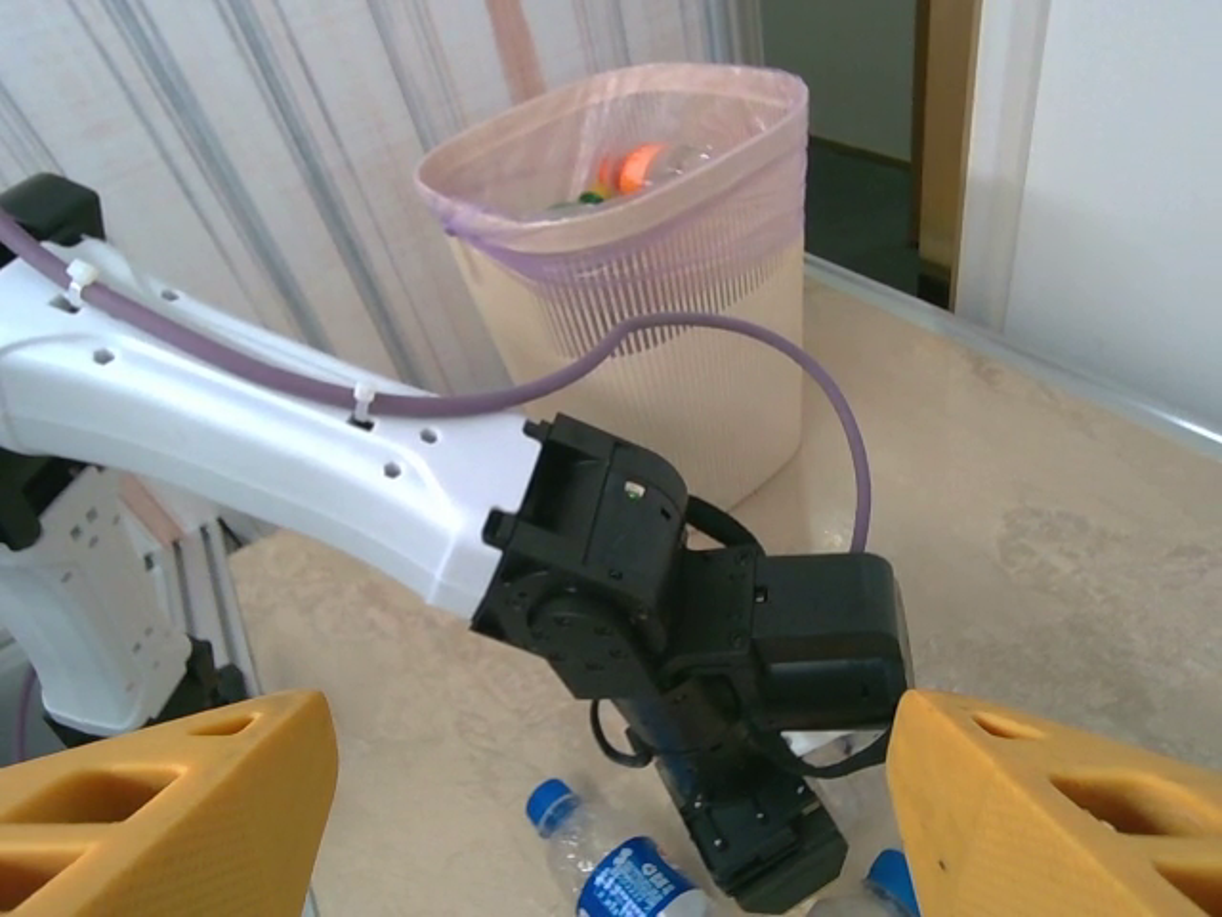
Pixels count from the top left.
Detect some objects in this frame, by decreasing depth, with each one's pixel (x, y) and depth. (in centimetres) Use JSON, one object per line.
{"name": "striped curtain", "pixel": [258, 159], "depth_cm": 66.1}
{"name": "clear plastic bag", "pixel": [493, 186], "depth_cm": 60.7}
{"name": "clear plastic bottle", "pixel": [646, 165], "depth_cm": 57.0}
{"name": "beige trash bin", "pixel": [724, 235], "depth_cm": 47.2}
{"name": "clear plastic bottle", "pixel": [608, 870], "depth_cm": 39.6}

